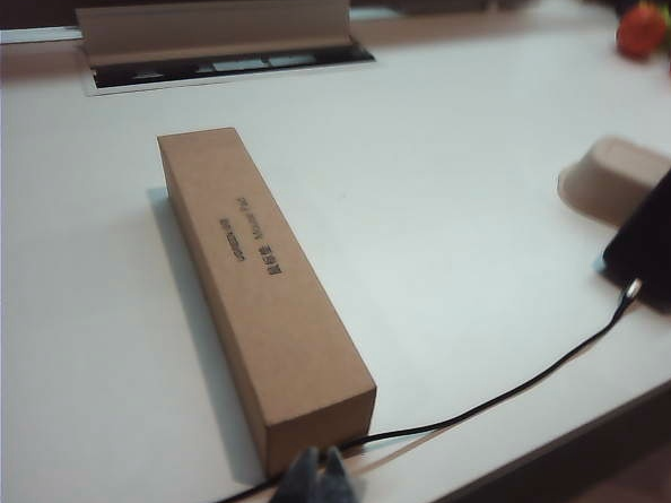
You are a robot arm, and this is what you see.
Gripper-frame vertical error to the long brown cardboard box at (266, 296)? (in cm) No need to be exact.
10 cm down.
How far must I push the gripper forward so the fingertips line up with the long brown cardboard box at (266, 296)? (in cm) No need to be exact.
Approximately 21 cm.
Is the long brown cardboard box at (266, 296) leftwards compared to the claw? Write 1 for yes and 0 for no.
1
